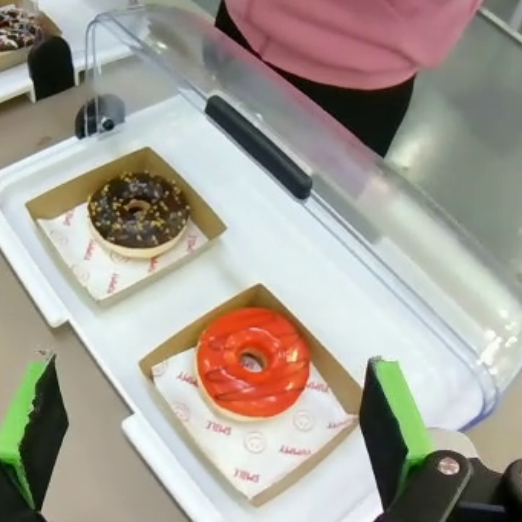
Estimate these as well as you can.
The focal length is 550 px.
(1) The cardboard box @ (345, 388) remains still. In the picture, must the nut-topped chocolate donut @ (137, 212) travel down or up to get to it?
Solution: Down
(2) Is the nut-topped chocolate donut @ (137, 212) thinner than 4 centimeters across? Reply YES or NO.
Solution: NO
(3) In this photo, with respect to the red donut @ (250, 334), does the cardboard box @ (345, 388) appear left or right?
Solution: Right
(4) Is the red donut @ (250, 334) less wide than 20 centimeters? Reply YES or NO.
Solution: YES
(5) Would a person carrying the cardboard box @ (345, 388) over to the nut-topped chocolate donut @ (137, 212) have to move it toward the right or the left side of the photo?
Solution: Left
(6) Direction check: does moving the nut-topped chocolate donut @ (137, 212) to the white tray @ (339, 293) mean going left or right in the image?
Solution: Right
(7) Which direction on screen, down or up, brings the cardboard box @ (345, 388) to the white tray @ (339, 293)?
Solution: Up
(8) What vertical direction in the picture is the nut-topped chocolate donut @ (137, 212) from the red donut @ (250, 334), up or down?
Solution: Up
